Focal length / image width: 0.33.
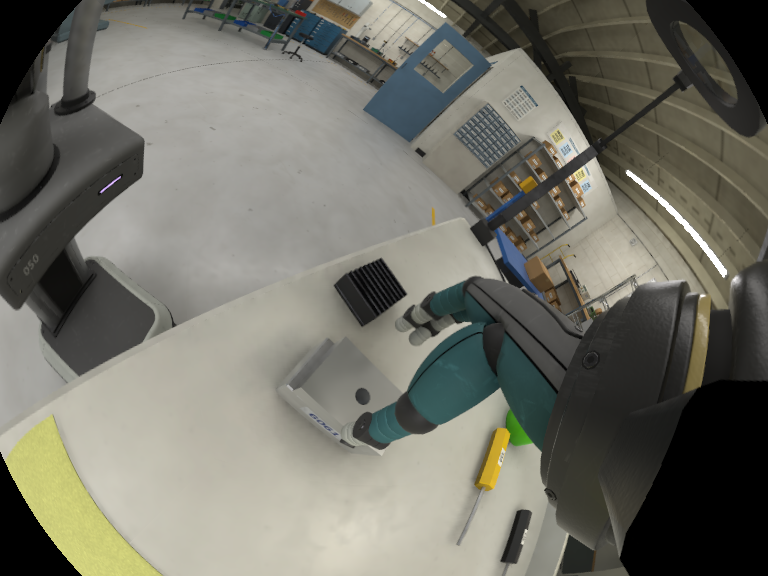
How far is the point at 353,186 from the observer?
2.027 meters

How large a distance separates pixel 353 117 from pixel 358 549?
393.5 cm

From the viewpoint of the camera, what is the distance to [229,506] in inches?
3.73

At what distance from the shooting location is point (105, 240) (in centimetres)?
60.4

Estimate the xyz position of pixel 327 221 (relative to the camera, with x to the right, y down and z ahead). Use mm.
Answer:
(-375, -442, 1604)

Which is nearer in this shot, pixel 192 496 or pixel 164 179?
pixel 192 496

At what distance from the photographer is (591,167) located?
10.588 feet

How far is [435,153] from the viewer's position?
141.26 inches

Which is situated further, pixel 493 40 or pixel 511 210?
pixel 493 40

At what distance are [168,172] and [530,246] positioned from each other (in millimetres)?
5937

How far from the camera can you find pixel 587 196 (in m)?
3.667

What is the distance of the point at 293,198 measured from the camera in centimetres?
150.1

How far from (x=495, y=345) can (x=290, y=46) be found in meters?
7.221

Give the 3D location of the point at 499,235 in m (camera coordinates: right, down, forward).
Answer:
(1.126, -0.512, 2.240)

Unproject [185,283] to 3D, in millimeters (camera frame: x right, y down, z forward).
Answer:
(-847, -19, 841)

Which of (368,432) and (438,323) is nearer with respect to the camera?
(368,432)

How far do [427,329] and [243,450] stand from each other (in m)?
0.155

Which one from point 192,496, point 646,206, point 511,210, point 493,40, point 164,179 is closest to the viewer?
point 192,496

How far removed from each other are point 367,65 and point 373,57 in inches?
12.59

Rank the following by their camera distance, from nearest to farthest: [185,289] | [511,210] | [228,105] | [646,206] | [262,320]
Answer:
[262,320]
[511,210]
[185,289]
[228,105]
[646,206]

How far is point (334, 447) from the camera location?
0.165m

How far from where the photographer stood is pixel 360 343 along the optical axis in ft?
0.762

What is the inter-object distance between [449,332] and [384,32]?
8424 mm
